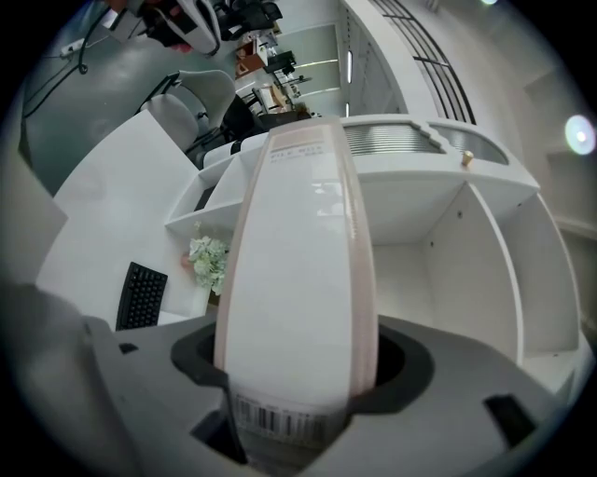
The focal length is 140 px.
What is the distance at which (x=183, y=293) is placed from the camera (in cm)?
42.2

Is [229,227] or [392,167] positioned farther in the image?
[229,227]

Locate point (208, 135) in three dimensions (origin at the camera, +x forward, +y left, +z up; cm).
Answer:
(72.7, 61.3, 70.6)

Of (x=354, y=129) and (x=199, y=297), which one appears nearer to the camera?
(x=354, y=129)

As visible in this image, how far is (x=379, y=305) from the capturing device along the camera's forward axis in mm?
306

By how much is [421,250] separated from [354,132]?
0.36 metres

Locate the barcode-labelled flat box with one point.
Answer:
(297, 271)

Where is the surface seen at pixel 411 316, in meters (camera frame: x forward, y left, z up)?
(0.262, -0.274, -0.187)

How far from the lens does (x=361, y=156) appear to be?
8.32 inches

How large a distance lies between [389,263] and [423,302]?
13.6cm

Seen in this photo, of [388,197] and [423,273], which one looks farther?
[423,273]

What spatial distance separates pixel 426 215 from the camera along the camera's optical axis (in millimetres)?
237

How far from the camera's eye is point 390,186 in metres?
0.20

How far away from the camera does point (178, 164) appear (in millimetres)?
419

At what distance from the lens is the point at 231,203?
0.28 m

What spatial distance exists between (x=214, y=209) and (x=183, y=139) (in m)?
0.90

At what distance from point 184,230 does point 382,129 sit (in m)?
0.65

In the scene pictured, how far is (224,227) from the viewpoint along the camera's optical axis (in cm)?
34.3
